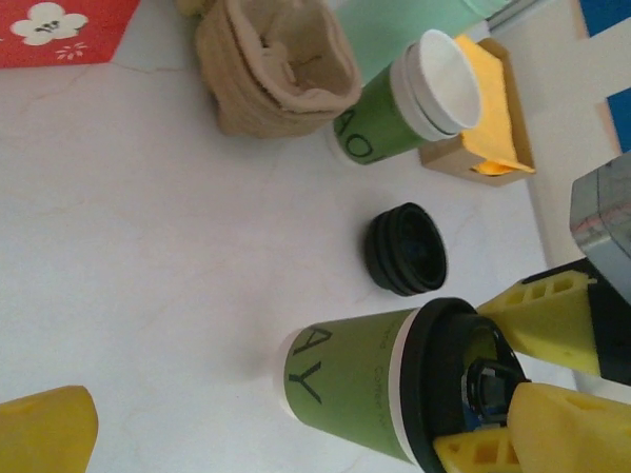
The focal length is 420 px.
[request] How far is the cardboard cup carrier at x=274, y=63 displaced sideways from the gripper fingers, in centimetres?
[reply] left 2.0 centimetres
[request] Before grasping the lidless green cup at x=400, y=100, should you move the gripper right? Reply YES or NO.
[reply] YES
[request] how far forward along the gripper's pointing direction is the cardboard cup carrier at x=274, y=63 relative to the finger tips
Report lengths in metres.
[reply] ~0.293 metres
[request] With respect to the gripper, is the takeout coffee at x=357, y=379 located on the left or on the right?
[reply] right
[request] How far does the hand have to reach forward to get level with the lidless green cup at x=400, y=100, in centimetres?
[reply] ~29.1 centimetres
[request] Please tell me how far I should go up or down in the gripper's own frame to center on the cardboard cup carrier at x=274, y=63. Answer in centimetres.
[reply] up 6.5 centimetres
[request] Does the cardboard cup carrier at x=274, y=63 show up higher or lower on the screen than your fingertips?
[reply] higher
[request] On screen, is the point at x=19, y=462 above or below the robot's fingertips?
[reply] below
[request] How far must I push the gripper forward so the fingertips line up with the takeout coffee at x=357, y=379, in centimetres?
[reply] ~8.8 centimetres
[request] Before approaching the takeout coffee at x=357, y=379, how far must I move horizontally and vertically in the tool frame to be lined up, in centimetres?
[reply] right 2.9 centimetres / down 7.4 centimetres
